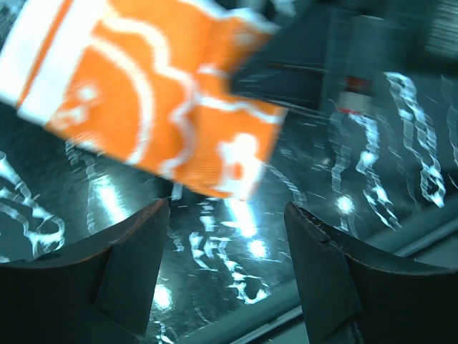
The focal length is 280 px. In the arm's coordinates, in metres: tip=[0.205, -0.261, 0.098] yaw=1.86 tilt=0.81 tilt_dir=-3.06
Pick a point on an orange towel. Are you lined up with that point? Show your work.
Orange towel: at (123, 77)
Going straight down, the gripper lands at: (212, 196)
Offset right in the picture ~ -0.062 m
Offset up in the picture ~ 0.084 m
Picture right, in the arm's axes = (cos(yaw), sin(yaw)) = (cos(1.86), sin(1.86)) = (-0.285, 0.958)
Picture up, in the arm's axes = (-sin(yaw), cos(yaw)) = (-0.958, -0.285)
Move = offset right * picture right + offset up * picture up = -0.062 * (-0.285, 0.958) + 0.084 * (-0.958, -0.285) = (-0.063, -0.083) m
Goal = tip + move = (0.205, -0.261) + (-0.063, -0.083) = (0.142, -0.344) m
Distance to move = sqrt((-0.063)**2 + (-0.083)**2) = 0.104 m
Lined up (within 0.02 m)? 0.104 >= 0.02, so no
